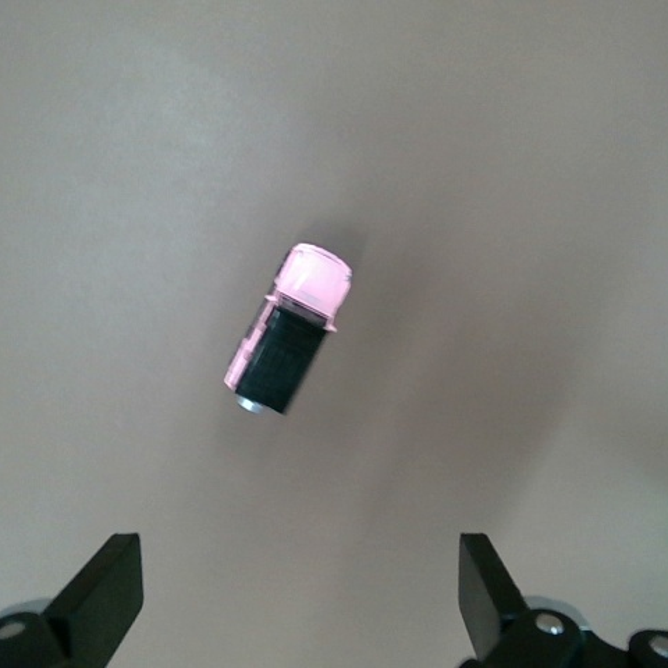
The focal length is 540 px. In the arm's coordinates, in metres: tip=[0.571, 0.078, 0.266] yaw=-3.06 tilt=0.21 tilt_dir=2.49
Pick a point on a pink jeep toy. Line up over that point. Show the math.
Pink jeep toy: at (277, 351)
Where the gripper would land: (269, 355)
Error right in the picture ~ 0.006 m
Error up in the picture ~ 0.003 m
Picture right, in the arm's axes = (cos(yaw), sin(yaw)) = (cos(-3.06), sin(-3.06)) = (-0.997, -0.082)
Picture up, in the arm's axes = (-sin(yaw), cos(yaw)) = (0.082, -0.997)
Move = error right * picture right + error up * picture up = 0.006 * (-0.997, -0.082) + 0.003 * (0.082, -0.997) = (-0.006, -0.003) m
New position = tip + move = (0.571, 0.078) + (-0.006, -0.003) = (0.565, 0.075) m
Length of the move = sqrt((-0.006)**2 + (-0.003)**2) = 0.007 m
Already lined up (within 0.02 m)? 0.007 < 0.02, so yes
